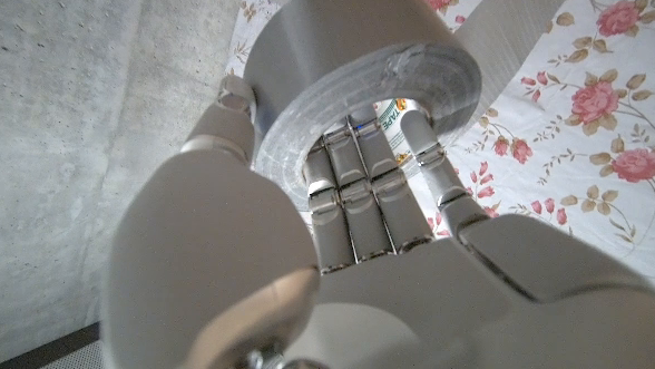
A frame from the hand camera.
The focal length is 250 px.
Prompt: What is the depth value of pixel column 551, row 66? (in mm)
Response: 431

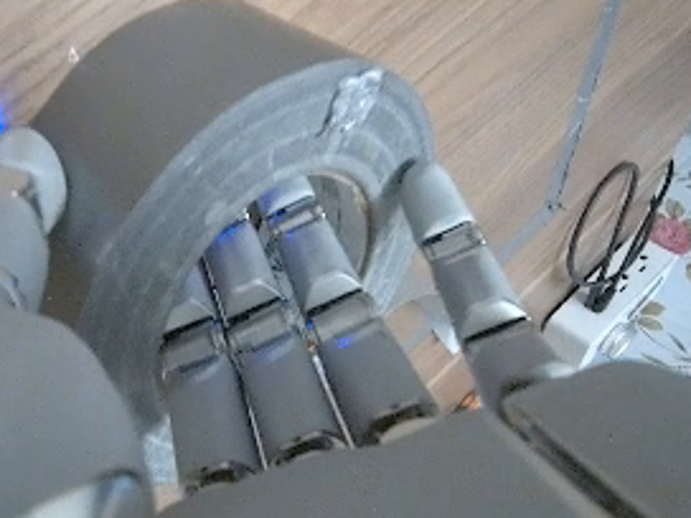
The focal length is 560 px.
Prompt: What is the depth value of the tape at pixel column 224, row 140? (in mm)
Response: 106

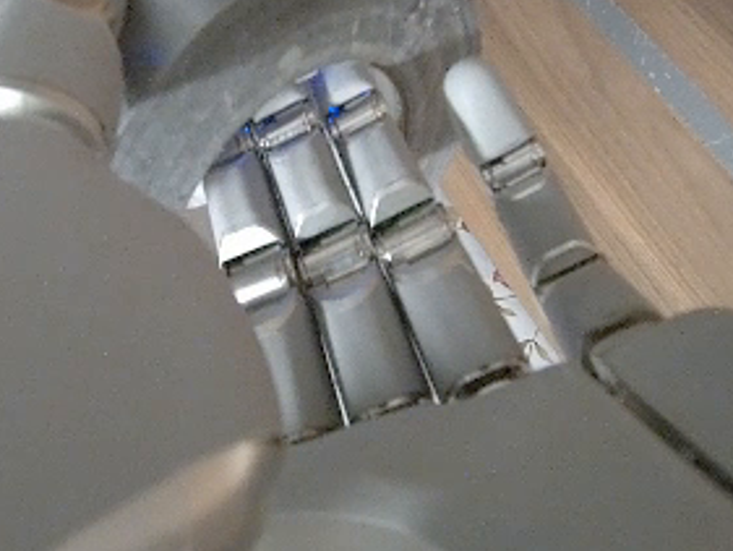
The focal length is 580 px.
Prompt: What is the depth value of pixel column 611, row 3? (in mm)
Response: 326

